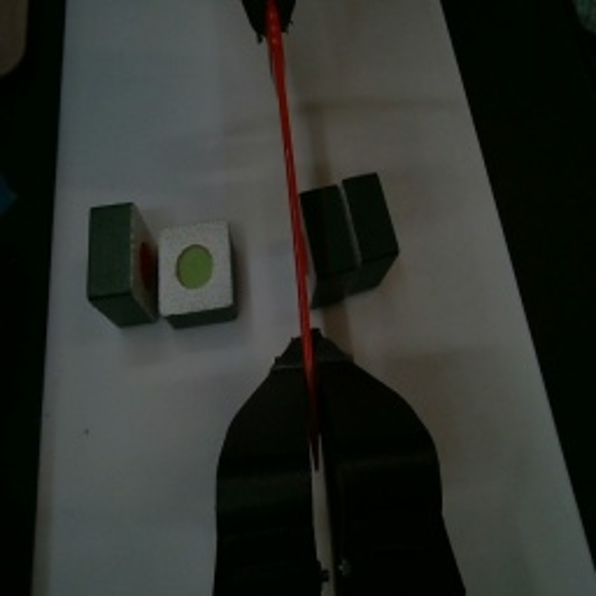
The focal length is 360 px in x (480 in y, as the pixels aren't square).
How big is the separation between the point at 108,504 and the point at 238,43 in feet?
0.721

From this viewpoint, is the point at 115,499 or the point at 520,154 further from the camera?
the point at 520,154

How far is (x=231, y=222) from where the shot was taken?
210 millimetres

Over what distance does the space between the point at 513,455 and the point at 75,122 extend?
290 millimetres

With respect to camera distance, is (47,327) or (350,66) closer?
(47,327)

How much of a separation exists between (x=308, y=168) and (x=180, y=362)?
0.113 m

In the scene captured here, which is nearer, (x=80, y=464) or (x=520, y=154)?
(x=80, y=464)

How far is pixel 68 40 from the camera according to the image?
0.762 feet

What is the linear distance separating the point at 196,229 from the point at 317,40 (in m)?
0.135

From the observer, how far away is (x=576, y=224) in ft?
0.713

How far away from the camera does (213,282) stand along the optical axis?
0.177 m

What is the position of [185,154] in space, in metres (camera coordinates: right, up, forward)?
(-0.069, 0.068, 0.218)

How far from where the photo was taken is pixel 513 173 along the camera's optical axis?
0.224m

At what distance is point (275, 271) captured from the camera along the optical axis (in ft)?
0.667

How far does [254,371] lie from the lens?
19.2cm

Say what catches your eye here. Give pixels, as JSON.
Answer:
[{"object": "knife", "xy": [292, 192]}]

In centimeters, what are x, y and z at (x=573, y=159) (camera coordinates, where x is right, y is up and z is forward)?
(17.6, 7.0, 22.8)

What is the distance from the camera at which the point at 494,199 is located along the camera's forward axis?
0.219 metres
